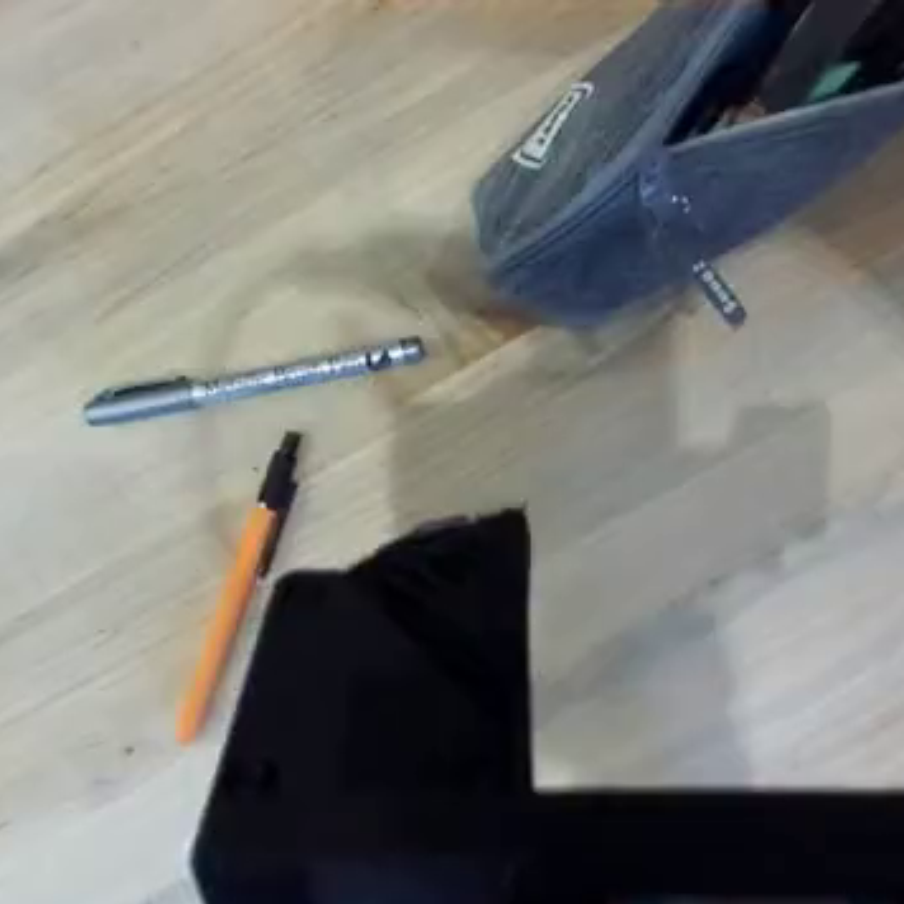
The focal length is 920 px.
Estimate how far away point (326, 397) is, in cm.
39.8
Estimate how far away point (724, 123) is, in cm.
35.7
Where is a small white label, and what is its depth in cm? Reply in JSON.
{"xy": [531, 153], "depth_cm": 35.0}
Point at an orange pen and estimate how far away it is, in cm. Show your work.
Position in the image: (262, 534)
Edges: (184, 743), (298, 434)
Apparent size = √((298 − 184)² + (743 − 434)²) = 329 px
Actual size ≈ 14.6 cm
Depth = focal length × actual size / apparent size = 920 × 14.6 / 329 = 40.8 cm
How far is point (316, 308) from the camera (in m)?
0.394
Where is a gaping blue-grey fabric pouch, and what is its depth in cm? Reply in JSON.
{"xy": [618, 204], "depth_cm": 31.1}
